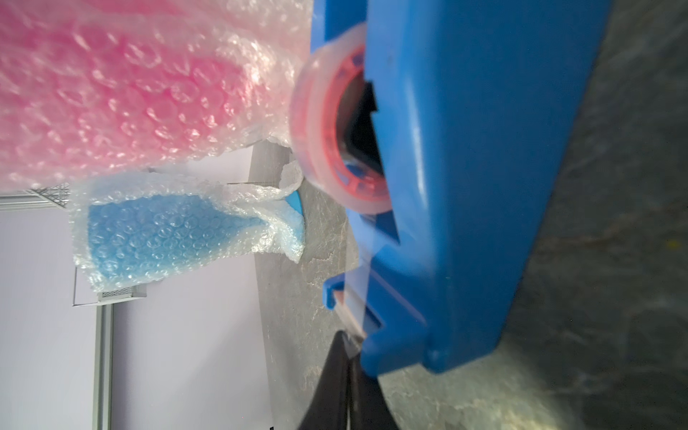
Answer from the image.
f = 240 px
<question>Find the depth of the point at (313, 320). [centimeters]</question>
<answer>26.1</answer>
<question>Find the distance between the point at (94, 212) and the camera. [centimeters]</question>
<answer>17.5</answer>
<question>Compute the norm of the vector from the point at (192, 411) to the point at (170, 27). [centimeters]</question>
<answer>88.8</answer>
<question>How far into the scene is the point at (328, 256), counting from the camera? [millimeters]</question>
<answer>207</answer>
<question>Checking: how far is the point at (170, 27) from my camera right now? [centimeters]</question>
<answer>8.1</answer>
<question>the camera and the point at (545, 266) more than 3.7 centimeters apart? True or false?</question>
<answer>True</answer>
